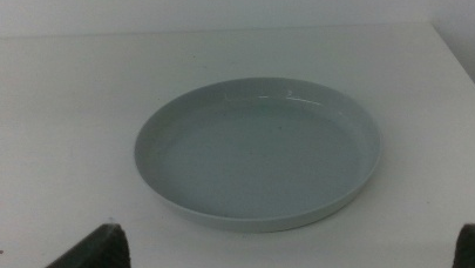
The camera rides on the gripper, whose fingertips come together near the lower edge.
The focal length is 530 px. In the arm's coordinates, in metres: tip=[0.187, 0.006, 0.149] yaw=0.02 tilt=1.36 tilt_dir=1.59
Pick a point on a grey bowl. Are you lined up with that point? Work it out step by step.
Grey bowl: pixel (257, 152)
Where the gripper would land if lowered vertically: below the picture
Gap right in the picture: about -0.012 m
Gap up in the picture: about 0.249 m
Picture right, in the arm's axes = (cos(yaw), sin(yaw)) = (cos(0.02), sin(0.02)) = (1.000, 0.020)
Picture up, in the arm's axes = (-sin(yaw), cos(yaw)) = (-0.020, 1.000)
Move = gap right * picture right + gap up * picture up = -0.012 * (1.000, 0.020) + 0.249 * (-0.020, 1.000) = (-0.017, 0.249) m
Target = tip + move = (0.187, 0.006) + (-0.017, 0.249) = (0.170, 0.255) m
Distance to move = sqrt((-0.017)^2 + 0.249^2) = 0.250 m
Lined up (within 0.02 m)? 0.250 >= 0.02, so no
